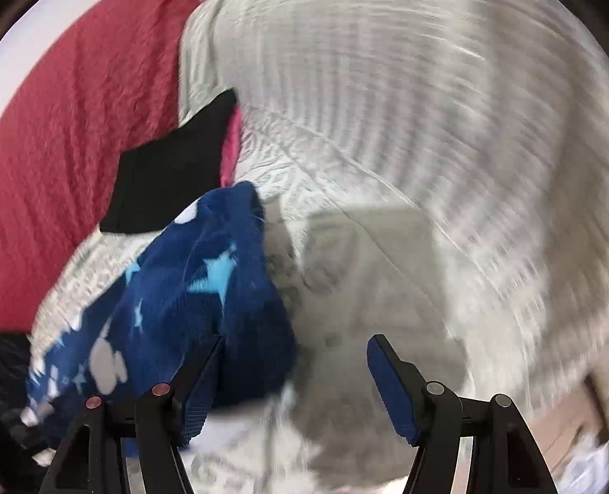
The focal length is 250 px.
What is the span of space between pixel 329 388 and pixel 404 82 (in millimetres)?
187

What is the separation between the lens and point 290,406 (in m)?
0.13

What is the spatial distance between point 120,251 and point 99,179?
0.726 feet

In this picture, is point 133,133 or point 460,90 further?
point 133,133

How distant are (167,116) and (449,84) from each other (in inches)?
20.71

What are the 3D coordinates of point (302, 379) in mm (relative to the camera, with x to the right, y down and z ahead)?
(-1, 80, 137)

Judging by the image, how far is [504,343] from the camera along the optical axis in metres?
0.10

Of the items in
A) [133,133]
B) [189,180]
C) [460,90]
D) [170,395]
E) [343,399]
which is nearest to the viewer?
[170,395]

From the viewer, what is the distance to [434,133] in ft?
0.40

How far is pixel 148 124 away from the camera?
410 millimetres

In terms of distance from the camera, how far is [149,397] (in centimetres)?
5.9

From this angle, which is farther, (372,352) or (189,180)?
(189,180)

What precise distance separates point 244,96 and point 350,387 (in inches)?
14.15

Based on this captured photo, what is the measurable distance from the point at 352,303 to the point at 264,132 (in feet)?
0.79

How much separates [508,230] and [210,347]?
0.545 feet

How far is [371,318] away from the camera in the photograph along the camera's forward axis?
0.14m

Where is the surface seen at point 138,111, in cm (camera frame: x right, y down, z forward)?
(-33.9, -29.5, 38.2)

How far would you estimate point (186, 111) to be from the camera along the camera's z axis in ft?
1.39

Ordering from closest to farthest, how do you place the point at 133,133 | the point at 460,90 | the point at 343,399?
1. the point at 460,90
2. the point at 343,399
3. the point at 133,133

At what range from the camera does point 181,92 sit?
0.40m

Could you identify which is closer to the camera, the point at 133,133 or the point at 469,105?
the point at 469,105

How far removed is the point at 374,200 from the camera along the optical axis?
18.8cm

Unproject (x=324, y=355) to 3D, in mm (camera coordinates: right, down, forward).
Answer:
(12, 65, 142)
